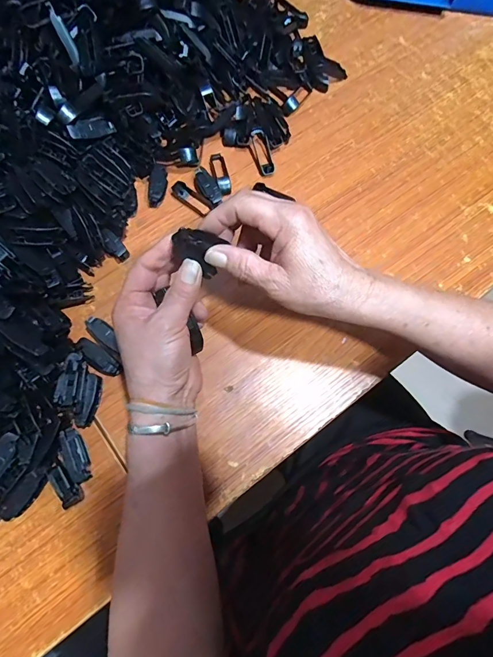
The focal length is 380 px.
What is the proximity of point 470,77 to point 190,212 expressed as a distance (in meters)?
0.41

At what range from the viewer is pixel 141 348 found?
28.3 centimetres

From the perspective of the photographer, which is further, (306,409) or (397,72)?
(397,72)

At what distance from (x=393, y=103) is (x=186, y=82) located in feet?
0.85

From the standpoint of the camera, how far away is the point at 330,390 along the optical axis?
38.4 cm

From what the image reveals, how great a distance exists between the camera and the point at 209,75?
44.5cm

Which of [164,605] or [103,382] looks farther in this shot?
[103,382]

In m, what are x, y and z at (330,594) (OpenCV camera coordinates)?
(0.051, 0.163, 0.231)

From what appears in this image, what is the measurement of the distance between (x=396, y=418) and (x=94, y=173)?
45.1cm

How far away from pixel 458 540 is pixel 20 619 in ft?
1.17

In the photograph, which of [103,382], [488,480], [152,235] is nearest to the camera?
[488,480]

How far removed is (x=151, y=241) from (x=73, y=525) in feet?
0.96

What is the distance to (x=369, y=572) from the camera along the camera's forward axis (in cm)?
23.2

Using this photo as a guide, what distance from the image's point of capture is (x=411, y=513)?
0.812 ft

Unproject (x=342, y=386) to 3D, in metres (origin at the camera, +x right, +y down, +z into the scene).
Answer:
(0.098, 0.059, 0.385)

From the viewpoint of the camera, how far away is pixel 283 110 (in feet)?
1.54

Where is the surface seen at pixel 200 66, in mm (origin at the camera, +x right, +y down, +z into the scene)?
(-53, -304, 438)

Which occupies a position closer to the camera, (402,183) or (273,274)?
(273,274)

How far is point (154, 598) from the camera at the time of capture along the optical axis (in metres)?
0.26

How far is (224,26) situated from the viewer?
432mm

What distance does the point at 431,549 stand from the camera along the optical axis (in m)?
0.23

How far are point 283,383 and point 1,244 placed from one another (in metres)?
0.30

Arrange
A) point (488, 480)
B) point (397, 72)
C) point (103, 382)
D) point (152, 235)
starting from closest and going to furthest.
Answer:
point (488, 480), point (103, 382), point (152, 235), point (397, 72)
